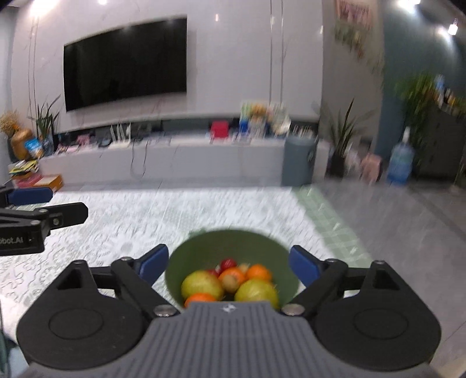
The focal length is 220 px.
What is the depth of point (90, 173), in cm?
170.2
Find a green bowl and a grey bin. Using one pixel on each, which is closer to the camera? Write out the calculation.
Green bowl: at (203, 251), depth ≈ 38.1 cm
Grey bin: at (300, 150), depth ≈ 148.3 cm
Compare the depths: 38.1 < 148.3
Answer: green bowl
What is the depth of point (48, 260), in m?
0.376
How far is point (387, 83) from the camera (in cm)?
163.4
